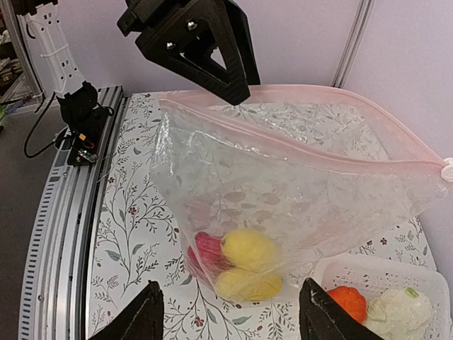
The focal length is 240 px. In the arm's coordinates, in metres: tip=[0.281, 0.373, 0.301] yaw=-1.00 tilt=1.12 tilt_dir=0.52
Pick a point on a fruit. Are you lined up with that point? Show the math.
Fruit: pixel (238, 285)
Where the gripper would land if lowered straight down: (215, 322)
Error right in the picture ~ 0.029 m
Error up in the picture ~ 0.048 m
Picture right, in the arm's axes = (cos(yaw), sin(yaw)) = (cos(-1.00), sin(-1.00)) = (0.540, -0.841)
Picture up, in the arm's axes = (-sin(yaw), cos(yaw)) = (0.841, 0.540)
Move = error right * picture right + error up * picture up = 0.029 * (0.540, -0.841) + 0.048 * (0.841, 0.540) = (0.056, 0.002) m
New position = tip + move = (0.281, 0.373) + (0.056, 0.002) = (0.337, 0.375) m
Length of the move = sqrt(0.056**2 + 0.002**2) = 0.056 m
Lined up (within 0.02 m)? 0.056 >= 0.02, so no
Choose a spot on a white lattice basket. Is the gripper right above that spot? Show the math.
White lattice basket: pixel (371, 274)
Where the gripper would land if lowered straight down: (215, 322)
Error right in the picture ~ 0.230 m
Error up in the picture ~ 0.040 m
Picture right, in the arm's axes = (cos(yaw), sin(yaw)) = (cos(-1.00), sin(-1.00)) = (0.540, -0.841)
Picture up, in the arm's axes = (-sin(yaw), cos(yaw)) = (0.841, 0.540)
Move = error right * picture right + error up * picture up = 0.230 * (0.540, -0.841) + 0.040 * (0.841, 0.540) = (0.158, -0.172) m
New position = tip + move = (0.281, 0.373) + (0.158, -0.172) = (0.439, 0.201) m
Length of the move = sqrt(0.158**2 + (-0.172)**2) = 0.234 m
Lined up (within 0.02 m)? 0.234 >= 0.02, so no
